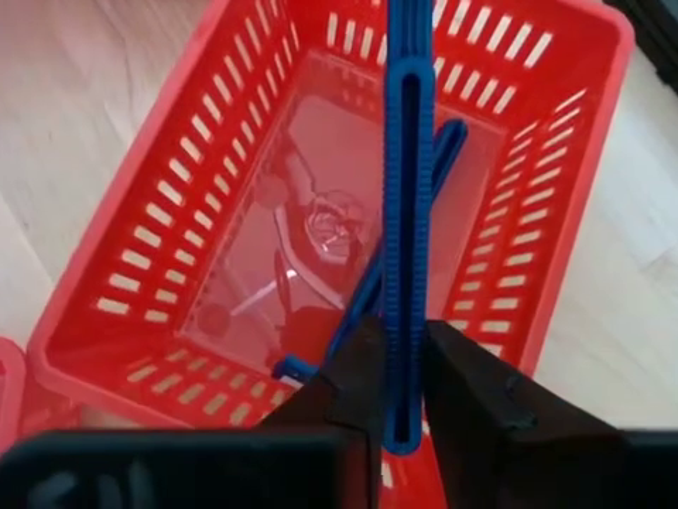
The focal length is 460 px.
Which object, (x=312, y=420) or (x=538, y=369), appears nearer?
(x=312, y=420)

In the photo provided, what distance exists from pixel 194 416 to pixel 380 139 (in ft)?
0.39

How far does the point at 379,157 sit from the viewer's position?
0.18 m

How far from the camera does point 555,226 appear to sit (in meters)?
0.12

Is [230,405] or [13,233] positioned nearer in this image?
[230,405]

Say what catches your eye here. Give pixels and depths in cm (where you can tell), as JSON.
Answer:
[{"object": "dark blue razor", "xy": [406, 185], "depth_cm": 8.9}, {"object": "back red basket", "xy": [143, 255]}]

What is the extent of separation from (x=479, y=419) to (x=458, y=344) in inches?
0.92

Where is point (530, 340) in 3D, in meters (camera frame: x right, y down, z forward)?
(0.047, 0.021, 0.110)

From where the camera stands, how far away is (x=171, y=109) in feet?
0.39

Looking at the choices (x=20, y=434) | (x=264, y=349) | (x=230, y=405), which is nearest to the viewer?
(x=20, y=434)

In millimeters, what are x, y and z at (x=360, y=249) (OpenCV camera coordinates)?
(8, -2, 169)

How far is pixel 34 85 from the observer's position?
178mm

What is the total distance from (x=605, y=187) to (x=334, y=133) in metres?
0.11

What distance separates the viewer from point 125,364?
0.12 meters

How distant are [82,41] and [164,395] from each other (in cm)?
14.7

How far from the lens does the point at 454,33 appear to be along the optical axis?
0.15 metres

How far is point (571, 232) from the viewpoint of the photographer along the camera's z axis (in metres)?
0.12

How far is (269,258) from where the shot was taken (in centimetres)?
16.6
